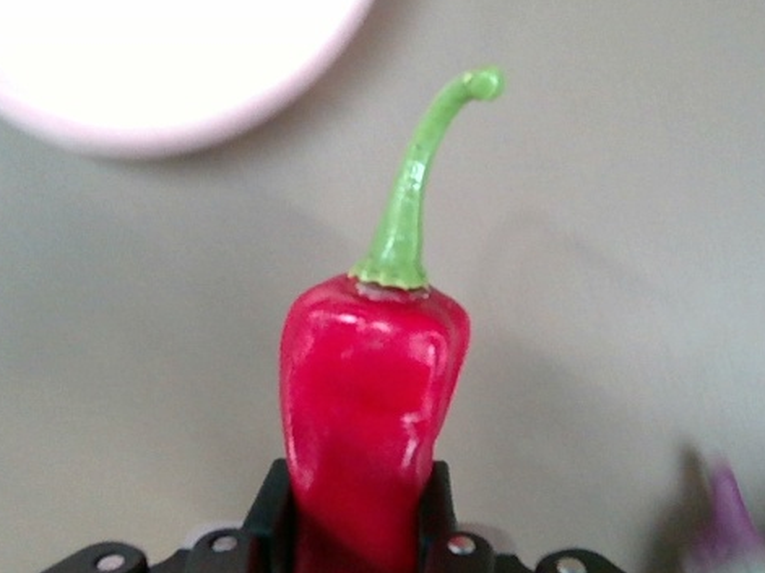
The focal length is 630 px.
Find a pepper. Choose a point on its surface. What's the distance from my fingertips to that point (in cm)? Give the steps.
Where the fingertips would meet: pixel (358, 522), depth ≈ 16.4 cm
Pepper: pixel (372, 341), depth ≈ 11.9 cm
Ahead = object depth − fingertip depth = 11.9 − 16.4 = -4.5 cm
Right of the fingertips ≈ 0.6 cm
Down from the fingertips ≈ -5.1 cm
Straight-line distance = √(ahead² + right² + down²) = √((-4.5)² + 0.6² + (-5.1)²) = 6.8 cm
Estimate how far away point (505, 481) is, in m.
0.244
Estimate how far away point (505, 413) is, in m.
0.242
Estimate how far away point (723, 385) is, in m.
0.233
